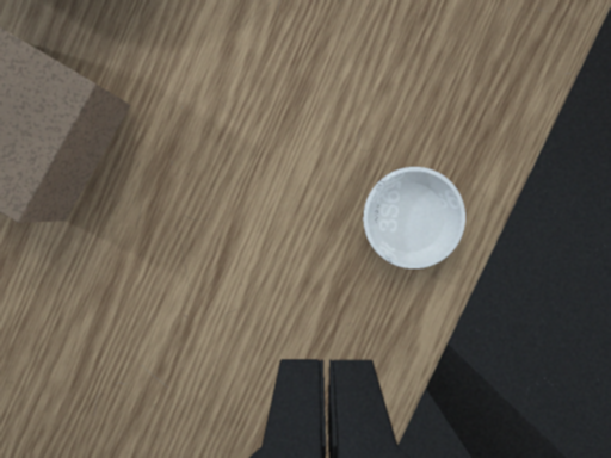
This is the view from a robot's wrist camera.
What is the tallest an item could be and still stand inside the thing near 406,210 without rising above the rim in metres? 0.012
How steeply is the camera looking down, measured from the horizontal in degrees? 88
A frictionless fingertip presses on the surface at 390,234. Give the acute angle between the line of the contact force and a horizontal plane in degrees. 90
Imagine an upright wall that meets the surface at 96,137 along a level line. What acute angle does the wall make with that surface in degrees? 0
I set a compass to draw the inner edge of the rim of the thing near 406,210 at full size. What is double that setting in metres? 0.054
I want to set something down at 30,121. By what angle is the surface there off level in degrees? 0
